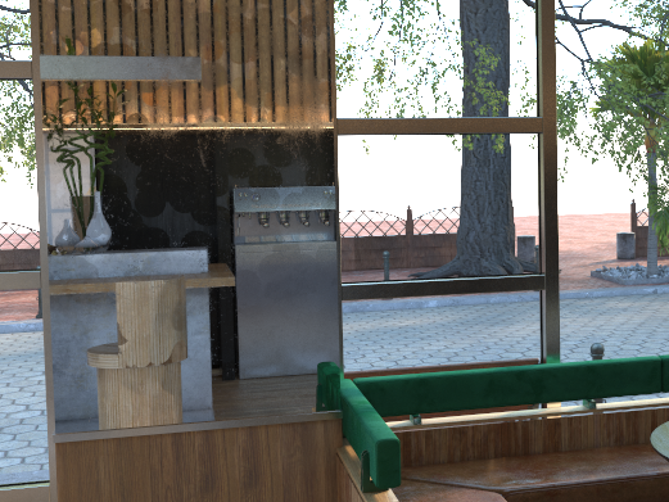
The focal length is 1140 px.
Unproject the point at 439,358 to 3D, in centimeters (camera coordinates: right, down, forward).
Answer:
(46, 47, 502)

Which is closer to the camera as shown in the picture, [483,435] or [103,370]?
[103,370]

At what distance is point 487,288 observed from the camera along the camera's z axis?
4.97 m

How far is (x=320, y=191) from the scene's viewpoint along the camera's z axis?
4.45m

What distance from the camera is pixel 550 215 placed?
4.97m

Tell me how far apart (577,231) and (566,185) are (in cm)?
22

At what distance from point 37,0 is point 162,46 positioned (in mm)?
442

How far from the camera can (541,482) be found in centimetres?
445

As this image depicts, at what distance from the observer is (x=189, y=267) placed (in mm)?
4413

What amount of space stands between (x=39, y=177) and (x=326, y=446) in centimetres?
153

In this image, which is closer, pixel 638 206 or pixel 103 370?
pixel 103 370

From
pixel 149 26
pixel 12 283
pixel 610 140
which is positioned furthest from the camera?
pixel 610 140

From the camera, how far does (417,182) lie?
16.2ft

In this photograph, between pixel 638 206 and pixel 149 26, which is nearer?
pixel 149 26

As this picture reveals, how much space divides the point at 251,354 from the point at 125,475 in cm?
62

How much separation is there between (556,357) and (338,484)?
46.5 inches

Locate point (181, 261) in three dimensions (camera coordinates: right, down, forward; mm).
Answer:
(-554, 37, 4410)

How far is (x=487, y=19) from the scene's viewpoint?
493 centimetres

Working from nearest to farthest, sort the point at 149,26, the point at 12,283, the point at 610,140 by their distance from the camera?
the point at 149,26 < the point at 12,283 < the point at 610,140

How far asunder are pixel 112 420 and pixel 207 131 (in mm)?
1117

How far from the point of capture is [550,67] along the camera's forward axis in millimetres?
4925

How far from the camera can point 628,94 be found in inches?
199

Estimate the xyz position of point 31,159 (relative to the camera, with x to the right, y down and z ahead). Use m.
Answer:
(-1.16, -0.36, 4.74)
